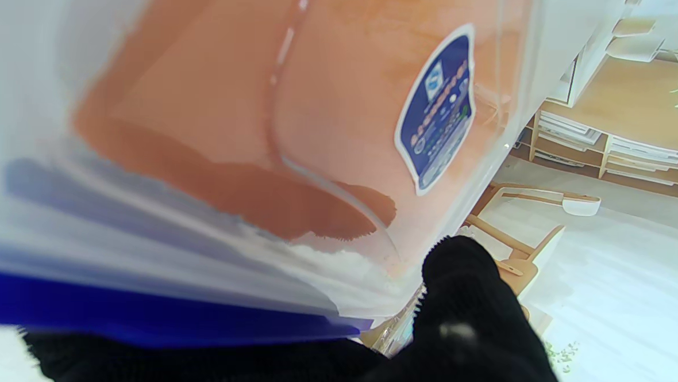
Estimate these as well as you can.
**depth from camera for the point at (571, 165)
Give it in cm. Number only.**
64.9

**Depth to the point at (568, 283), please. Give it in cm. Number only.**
49.5

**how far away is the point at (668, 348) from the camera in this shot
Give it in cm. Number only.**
40.4

